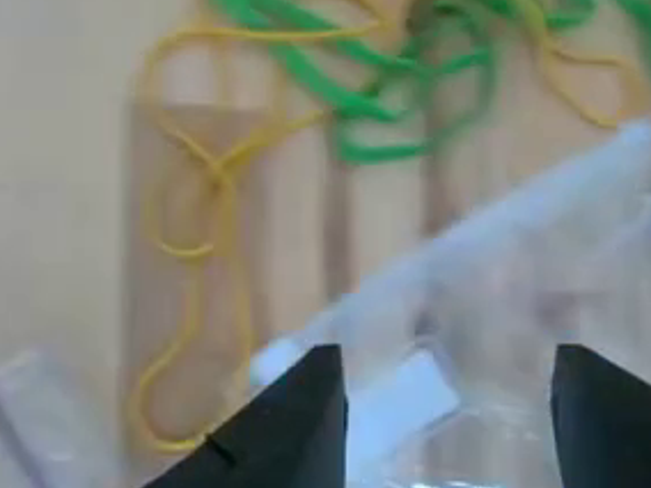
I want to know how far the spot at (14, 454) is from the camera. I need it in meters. Its depth is about 0.209 m.
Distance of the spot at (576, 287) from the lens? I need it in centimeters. Depth: 26.3 cm.
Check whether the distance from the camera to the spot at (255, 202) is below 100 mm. No.
